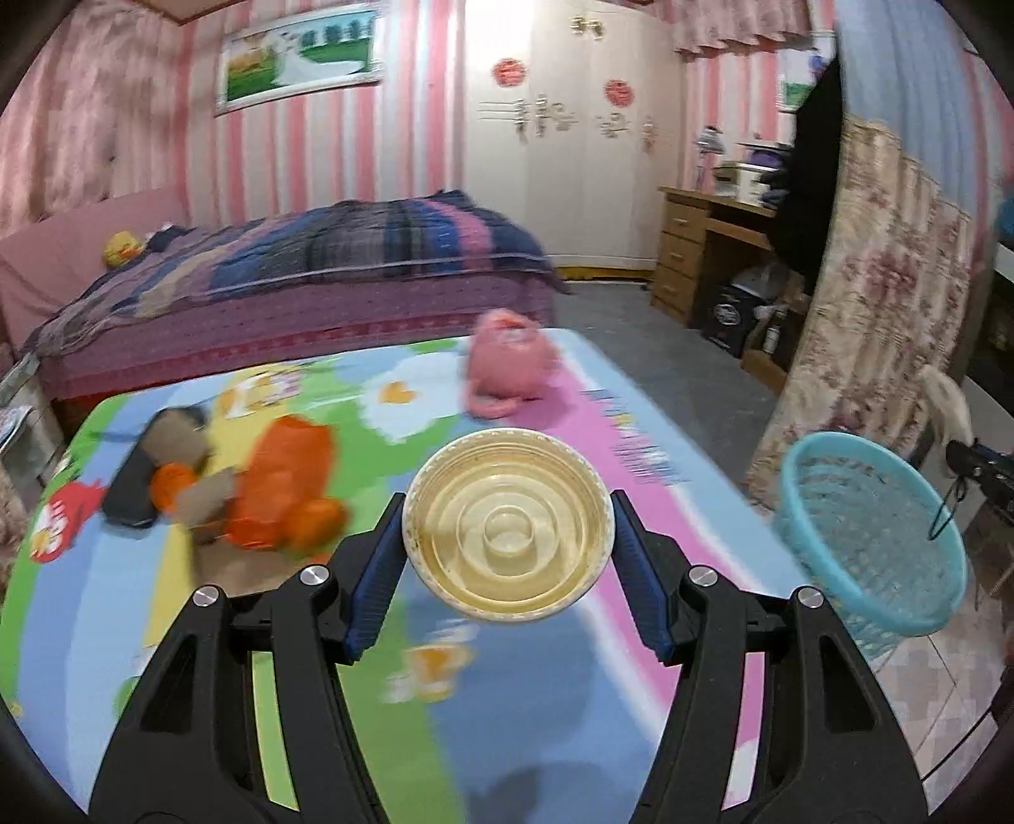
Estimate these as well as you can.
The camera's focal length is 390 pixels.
To grasp the pink plush bag, the gripper must open about 89 millimetres.
In the comparison between the orange plush toy and the colourful play mat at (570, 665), the closer to the camera is the colourful play mat.
The distance from the camera to the cream plastic bowl-shaped container is 112 millimetres.
In terms of distance to the camera, between the wooden desk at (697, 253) and the bed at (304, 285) the larger belongs to the wooden desk.
The wooden desk lies at a distance from the bed of about 1799 millimetres.
A string stretched from the pink plush bag at (507, 367) to the orange plush toy at (285, 488) would measure 207 millimetres.
